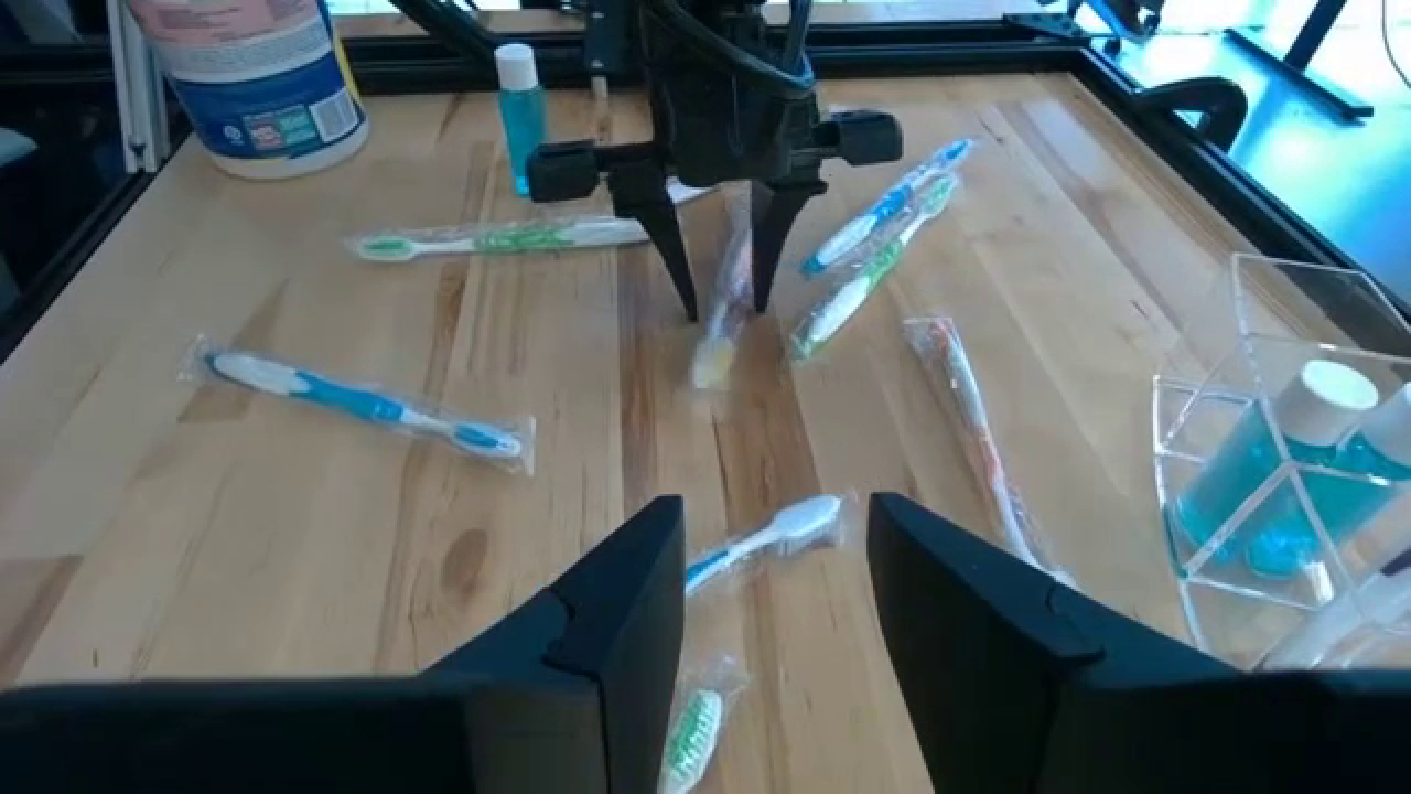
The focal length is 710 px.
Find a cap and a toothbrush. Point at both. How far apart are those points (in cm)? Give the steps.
Cap: pixel (1330, 395), depth: about 23.0 cm
Toothbrush: pixel (287, 382), depth: about 34.6 cm
Offset in the image plane: about 41.1 cm
Depth offset = 34.6 - 23.0 = 11.6 cm
Straight-line distance = sqrt(offset in the image plane^2 + depth offset^2) = sqrt(41.1^2 + 11.6^2) = 42.7 cm
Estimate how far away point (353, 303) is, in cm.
39.6
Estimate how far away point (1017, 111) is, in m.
0.568
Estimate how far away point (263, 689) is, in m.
0.035
